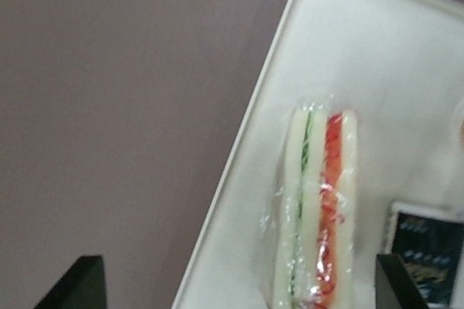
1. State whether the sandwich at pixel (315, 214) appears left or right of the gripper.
right
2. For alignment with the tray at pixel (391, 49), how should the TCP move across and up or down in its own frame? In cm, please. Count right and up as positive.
[9.5, 6.4]
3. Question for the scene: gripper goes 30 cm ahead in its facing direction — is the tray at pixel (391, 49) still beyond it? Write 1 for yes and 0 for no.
0
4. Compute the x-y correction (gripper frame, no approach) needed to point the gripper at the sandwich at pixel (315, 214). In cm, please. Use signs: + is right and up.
[3.7, -4.7]
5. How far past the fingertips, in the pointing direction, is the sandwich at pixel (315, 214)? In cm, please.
16.1
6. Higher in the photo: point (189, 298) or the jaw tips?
the jaw tips
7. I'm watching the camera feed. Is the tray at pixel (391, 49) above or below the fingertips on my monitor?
above
